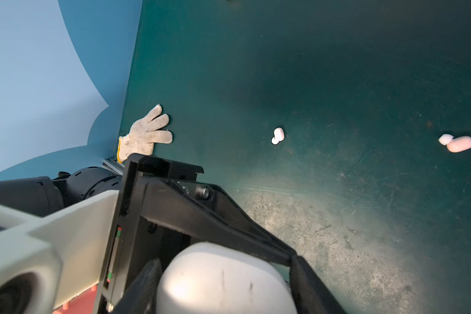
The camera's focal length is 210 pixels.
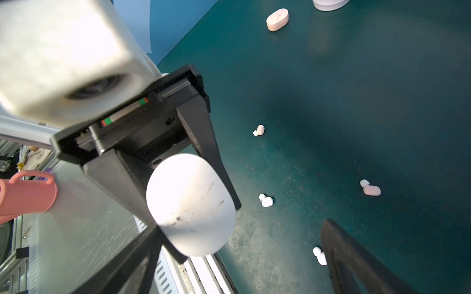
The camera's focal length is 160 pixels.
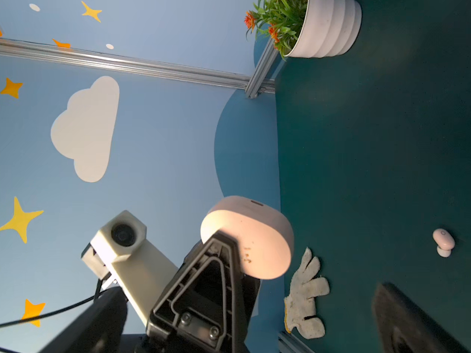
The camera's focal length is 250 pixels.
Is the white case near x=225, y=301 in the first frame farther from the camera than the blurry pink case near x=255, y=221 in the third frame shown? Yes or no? No.
